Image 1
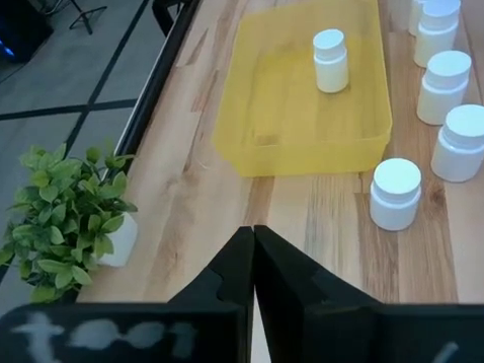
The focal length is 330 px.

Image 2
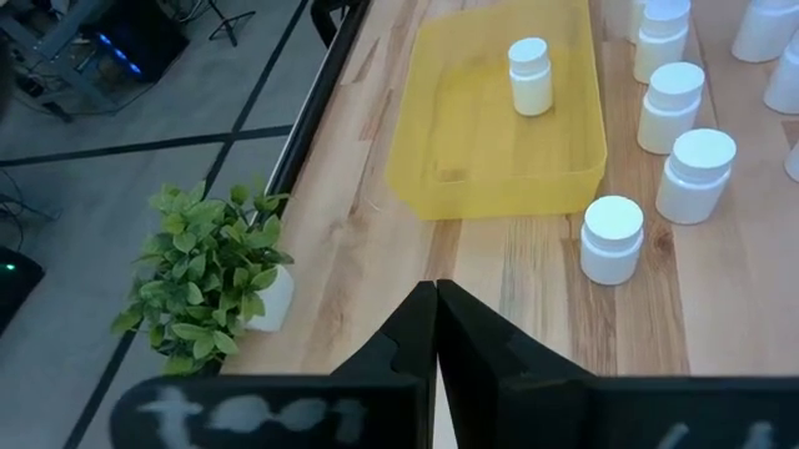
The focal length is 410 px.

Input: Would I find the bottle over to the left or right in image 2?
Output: Right.
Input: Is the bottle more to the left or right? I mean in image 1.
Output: Right.
